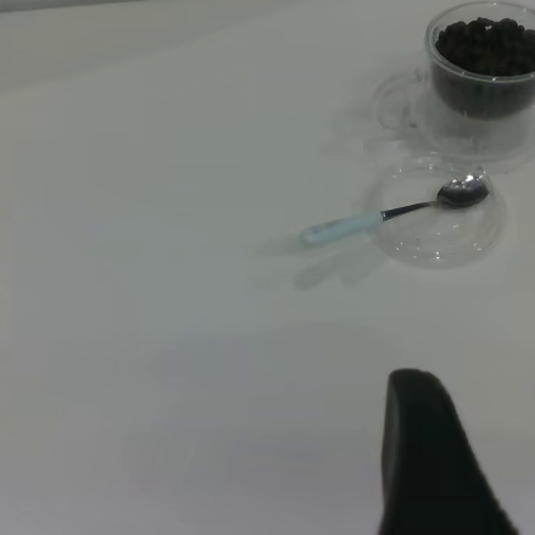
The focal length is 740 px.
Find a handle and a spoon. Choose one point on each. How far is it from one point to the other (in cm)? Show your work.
Handle: pixel (323, 233), depth ~ 47.8 cm
Spoon: pixel (463, 193), depth ~ 49.8 cm
Offset in the image plane ~ 9.9 cm
Depth offset = 49.8 - 47.8 = 2.0 cm
Total distance = sqrt(offset in the image plane**2 + depth offset**2) = sqrt(9.9**2 + 2.0**2) = 10.1 cm
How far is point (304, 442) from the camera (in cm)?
40.1
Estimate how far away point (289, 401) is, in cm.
41.7
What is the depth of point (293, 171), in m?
0.530
